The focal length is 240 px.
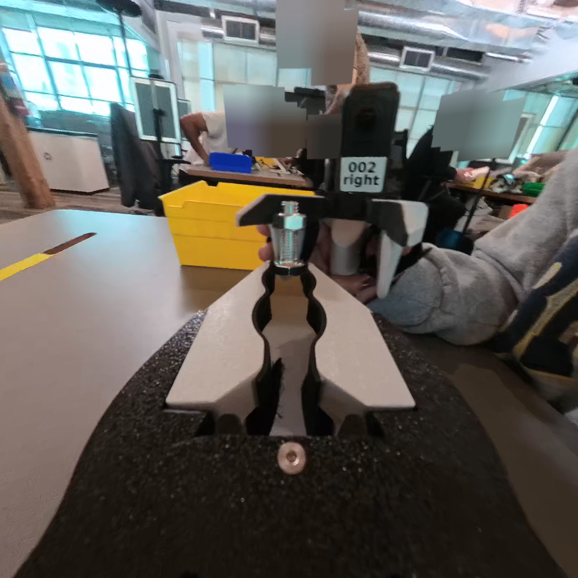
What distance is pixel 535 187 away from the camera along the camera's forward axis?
2.018 meters

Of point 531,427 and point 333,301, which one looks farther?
point 531,427

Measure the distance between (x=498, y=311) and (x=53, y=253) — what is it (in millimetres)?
618

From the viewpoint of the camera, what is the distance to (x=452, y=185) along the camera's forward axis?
7.466 ft

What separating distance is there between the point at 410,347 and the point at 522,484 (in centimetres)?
17.6

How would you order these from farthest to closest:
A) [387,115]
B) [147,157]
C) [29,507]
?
[147,157] → [387,115] → [29,507]

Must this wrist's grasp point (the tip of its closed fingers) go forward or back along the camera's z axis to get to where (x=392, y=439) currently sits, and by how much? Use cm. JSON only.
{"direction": "back", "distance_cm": 9.6}

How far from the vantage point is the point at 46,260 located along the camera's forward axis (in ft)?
1.179

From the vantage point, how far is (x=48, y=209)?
106.57 inches

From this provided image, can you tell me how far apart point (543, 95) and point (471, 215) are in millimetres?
5554

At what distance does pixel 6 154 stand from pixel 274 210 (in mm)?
3877

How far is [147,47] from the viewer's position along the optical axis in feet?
15.682

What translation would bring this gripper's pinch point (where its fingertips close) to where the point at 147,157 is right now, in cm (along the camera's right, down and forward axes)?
(-105.0, -95.9, 164.9)

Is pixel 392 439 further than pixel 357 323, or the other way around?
pixel 357 323

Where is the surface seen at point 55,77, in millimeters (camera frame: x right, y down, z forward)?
(-4059, -3687, 4222)

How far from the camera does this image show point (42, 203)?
268.1 centimetres

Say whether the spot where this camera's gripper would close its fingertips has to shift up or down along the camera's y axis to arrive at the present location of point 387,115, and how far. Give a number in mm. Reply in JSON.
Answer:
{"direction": "up", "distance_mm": 122}

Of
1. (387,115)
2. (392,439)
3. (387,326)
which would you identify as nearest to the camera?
(392,439)

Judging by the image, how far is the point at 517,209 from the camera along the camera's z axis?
195.9 cm

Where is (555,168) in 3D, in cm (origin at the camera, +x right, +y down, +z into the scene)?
(240.5, -109.2, 219.0)

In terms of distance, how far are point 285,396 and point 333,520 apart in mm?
166

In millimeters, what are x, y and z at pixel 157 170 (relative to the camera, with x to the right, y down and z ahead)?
(-1026, -921, 1890)

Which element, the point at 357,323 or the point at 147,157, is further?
the point at 147,157

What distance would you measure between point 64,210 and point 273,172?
4.930 ft

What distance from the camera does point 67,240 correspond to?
0.433 metres

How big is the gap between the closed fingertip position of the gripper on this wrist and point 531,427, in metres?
0.238

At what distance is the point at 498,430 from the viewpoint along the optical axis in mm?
192
